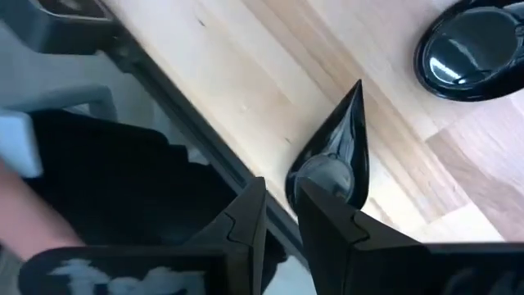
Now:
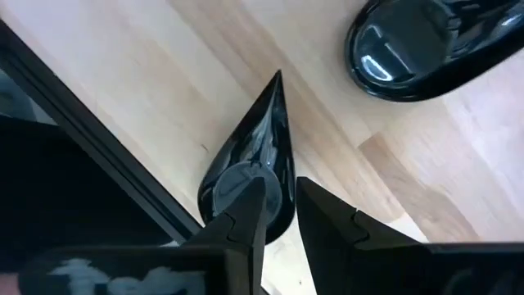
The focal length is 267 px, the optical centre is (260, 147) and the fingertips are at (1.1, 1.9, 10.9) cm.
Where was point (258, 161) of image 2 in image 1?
[336, 153]
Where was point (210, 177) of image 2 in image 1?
[295, 164]
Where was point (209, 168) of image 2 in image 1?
[293, 157]
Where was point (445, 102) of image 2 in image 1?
[512, 101]
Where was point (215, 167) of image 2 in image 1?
[300, 158]
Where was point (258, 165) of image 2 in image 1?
[334, 156]
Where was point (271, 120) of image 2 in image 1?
[350, 121]
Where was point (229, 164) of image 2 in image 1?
[312, 153]
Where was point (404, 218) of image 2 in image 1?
[470, 206]
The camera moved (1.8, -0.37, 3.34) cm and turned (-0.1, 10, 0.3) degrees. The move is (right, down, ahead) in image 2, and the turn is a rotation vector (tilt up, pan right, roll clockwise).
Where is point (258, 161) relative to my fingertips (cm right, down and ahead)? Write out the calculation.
Same point in image 1: (336, 153)
Lens distortion: small
Without the rotation = (336, 153) rotated by (0.1, -10, -0.3) degrees = (288, 152)
Parallax in x = 288 − 258 = 30 px
Pixels from centre = 288 − 260 = 28 px
Depth = (focal length × move right − pixels from centre × move ahead) ÷ parallax = (267 × 1.8 − 28 × 3.34) ÷ 30 = (480.6 − 93.52) ÷ 30 = 387.08 ÷ 30 = 12.9 cm
Right of the camera = (x − centre x) × depth ÷ focal length = (258 − 260) × 12.9 ÷ 267 = -0.1 cm
Down from the camera = (y − centre y) × depth ÷ focal length = (161 − 147) × 12.9 ÷ 267 = 0.7 cm
From the fingertips = (right, down, depth) − fingertips = (-0.1, 0.7, 12.9) − (1.1, 1.9, 10.9) = (-1.2, -1.2, 2.0) cm
Is that point where the fingertips would close? no
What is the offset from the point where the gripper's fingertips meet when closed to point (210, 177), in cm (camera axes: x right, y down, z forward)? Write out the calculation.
Same point in image 1: (295, 164)
Lens distortion: small
Without the rotation = (295, 164) rotated by (0.1, -10, -0.3) degrees = (248, 163)
Parallax in x = 248 − 210 = 38 px
Pixels from centre = 248 − 260 = -12 px
Depth = (focal length × move right − pixels from centre × move ahead) ÷ parallax = (267 × 1.8 − (-12) × 3.34) ÷ 38 = (480.6 − (-40.08)) ÷ 38 = 520.68 ÷ 38 = 13.7 cm
Right of the camera = (x − centre x) × depth ÷ focal length = (210 − 260) × 13.7 ÷ 267 = -2.6 cm
Down from the camera = (y − centre y) × depth ÷ focal length = (177 − 147) × 13.7 ÷ 267 = 1.5 cm
From the fingertips = (right, down, depth) − fingertips = (-2.6, 1.5, 13.7) − (1.1, 1.9, 10.9) = (-3.7, -0.4, 2.8) cm
Is that point where the fingertips would close? no
